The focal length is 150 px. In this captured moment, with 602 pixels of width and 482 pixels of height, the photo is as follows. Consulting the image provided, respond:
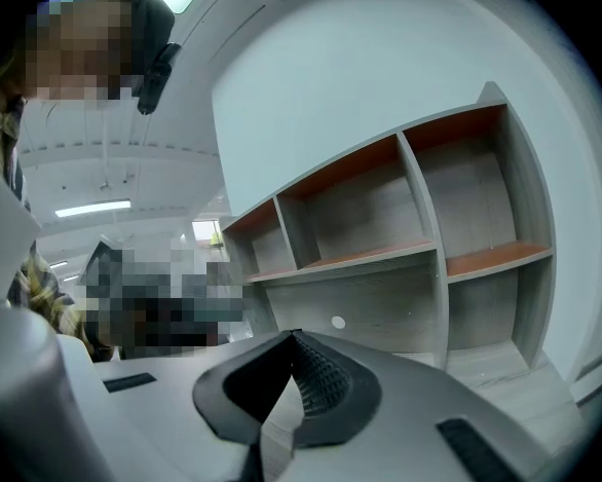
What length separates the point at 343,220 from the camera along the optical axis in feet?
1.442

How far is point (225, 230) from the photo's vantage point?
0.564m

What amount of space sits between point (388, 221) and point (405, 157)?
164 mm

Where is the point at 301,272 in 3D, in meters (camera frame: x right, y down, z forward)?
(0.001, 0.079, 0.377)

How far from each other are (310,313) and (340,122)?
64.6 centimetres

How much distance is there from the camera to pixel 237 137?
2.133 ft

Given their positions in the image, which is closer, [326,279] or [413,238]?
[413,238]

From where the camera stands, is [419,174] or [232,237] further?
[232,237]

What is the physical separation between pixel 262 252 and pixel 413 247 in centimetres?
53.6

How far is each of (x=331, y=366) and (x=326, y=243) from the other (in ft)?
1.386

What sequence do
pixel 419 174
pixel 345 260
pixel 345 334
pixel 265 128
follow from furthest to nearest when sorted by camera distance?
1. pixel 265 128
2. pixel 345 334
3. pixel 345 260
4. pixel 419 174

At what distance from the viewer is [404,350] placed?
35.8 cm

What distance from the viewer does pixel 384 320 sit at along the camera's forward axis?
1.292 ft

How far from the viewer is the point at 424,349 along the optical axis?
1.058 feet

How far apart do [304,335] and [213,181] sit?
3.232 meters

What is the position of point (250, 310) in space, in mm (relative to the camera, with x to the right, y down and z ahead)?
(-203, 279, 564)

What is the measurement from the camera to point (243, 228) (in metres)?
0.622

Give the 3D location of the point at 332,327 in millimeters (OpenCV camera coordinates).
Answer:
(114, 304, 496)

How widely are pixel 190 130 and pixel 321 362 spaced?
8.032ft

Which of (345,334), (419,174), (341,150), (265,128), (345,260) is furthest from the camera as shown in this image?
(265,128)

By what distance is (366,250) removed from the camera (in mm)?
411

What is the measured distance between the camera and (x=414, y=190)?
0.947 ft

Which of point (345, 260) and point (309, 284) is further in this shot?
point (309, 284)
